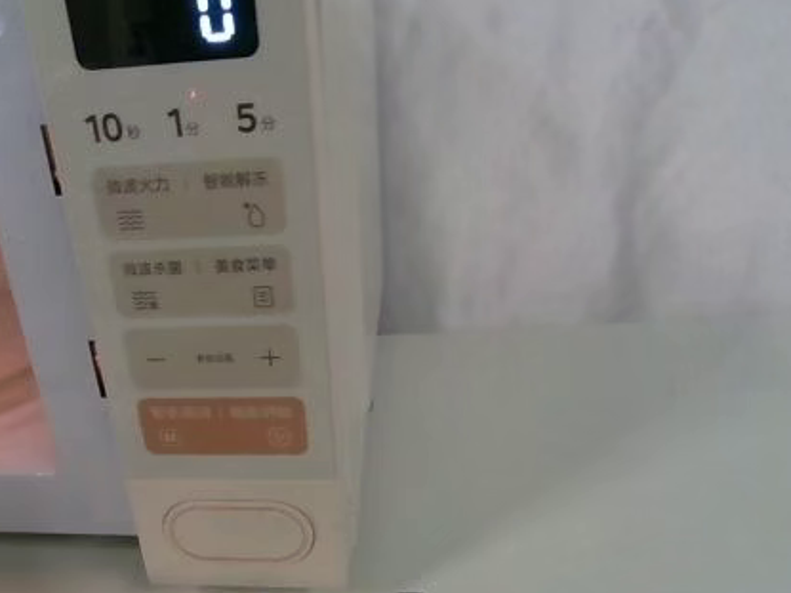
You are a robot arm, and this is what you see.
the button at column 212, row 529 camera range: 0.281m
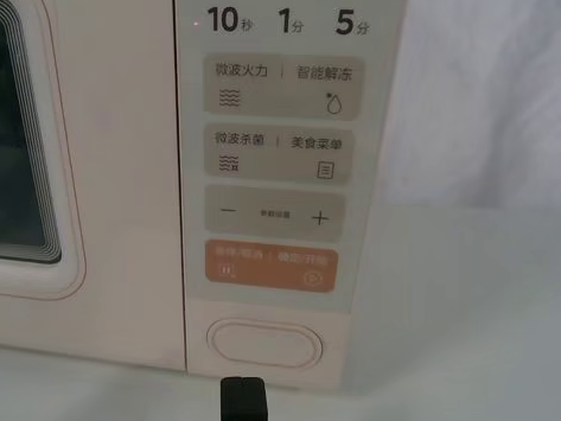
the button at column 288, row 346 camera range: 0.230m
